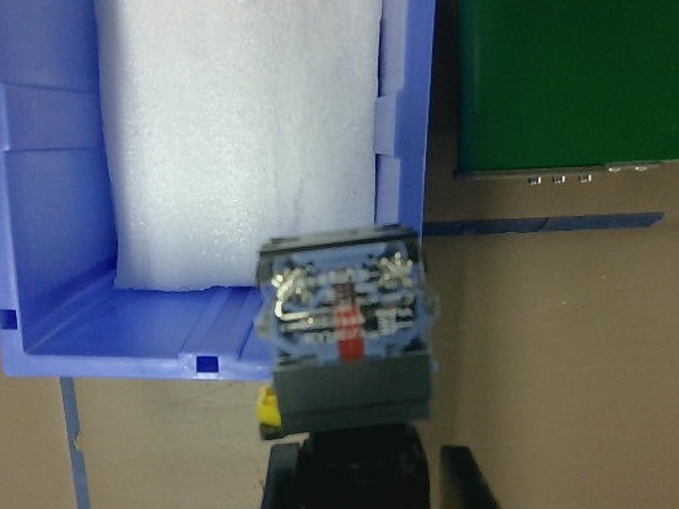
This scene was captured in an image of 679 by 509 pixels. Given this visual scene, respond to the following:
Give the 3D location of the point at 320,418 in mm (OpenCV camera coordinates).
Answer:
(-4, 34, 127)

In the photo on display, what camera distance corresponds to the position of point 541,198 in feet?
1.387

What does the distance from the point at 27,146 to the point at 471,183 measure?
0.889 ft

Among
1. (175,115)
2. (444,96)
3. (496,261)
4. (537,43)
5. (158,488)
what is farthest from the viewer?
(158,488)

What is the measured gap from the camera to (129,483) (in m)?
0.459

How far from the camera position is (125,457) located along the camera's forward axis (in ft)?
1.492

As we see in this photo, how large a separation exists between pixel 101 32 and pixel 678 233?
398mm

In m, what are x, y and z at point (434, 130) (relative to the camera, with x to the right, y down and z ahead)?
(0.063, -0.082, 0.411)

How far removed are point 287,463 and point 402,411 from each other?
0.035 metres

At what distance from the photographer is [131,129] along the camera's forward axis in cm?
37.3

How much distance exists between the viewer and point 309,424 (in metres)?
0.127

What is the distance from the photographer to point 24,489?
458 millimetres

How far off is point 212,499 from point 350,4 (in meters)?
0.363

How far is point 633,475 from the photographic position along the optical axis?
466 mm

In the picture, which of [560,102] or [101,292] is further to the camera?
[101,292]

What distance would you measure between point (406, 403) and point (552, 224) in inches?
13.03

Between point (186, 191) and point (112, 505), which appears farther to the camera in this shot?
point (112, 505)

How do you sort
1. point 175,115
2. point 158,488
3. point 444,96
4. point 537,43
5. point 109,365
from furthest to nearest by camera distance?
point 158,488 → point 444,96 → point 175,115 → point 537,43 → point 109,365

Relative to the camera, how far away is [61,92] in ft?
1.063

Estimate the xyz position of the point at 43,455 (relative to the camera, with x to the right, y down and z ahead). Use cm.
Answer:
(-22.3, 15.1, 45.3)

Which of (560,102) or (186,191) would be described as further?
(186,191)

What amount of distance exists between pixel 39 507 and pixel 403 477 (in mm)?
436

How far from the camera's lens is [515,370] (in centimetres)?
44.7
